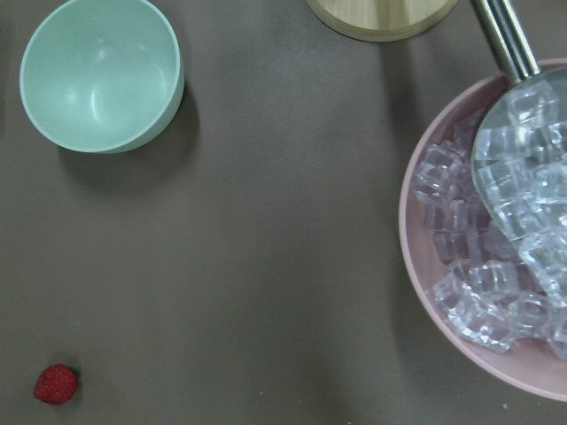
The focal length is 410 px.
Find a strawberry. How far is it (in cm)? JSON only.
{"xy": [58, 383], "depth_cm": 33.1}
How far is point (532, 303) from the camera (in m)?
0.262
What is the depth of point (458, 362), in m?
0.320
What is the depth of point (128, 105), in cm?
37.2
